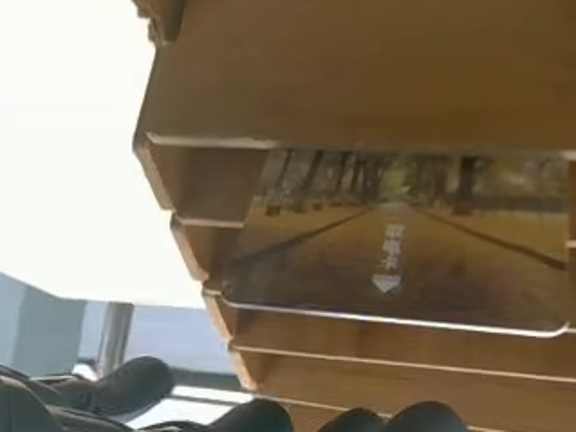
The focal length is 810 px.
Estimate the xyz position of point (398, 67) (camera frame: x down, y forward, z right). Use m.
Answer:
(-0.031, 0.167, 0.023)

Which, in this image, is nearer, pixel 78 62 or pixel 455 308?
pixel 455 308

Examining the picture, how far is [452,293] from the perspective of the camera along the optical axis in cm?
13.5

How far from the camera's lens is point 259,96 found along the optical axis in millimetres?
174

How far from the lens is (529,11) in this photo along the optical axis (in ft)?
0.533

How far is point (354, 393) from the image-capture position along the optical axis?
0.246 metres

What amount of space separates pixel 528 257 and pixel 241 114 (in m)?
0.069

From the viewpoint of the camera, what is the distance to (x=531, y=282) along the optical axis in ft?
0.436

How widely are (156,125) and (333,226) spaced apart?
0.053 meters

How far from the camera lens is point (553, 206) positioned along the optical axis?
0.143 meters

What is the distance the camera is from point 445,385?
0.784ft

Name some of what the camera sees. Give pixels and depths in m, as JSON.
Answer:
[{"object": "key card", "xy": [418, 243], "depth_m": 0.144}]

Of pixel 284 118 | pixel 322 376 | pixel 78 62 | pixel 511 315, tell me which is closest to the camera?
pixel 511 315

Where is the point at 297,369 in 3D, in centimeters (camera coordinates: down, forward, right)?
(4.8, 25.2, 0.3)

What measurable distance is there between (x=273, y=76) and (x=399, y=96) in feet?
0.095

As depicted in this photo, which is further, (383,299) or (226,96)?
(226,96)

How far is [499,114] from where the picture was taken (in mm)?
155

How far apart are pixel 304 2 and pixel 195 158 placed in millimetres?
46
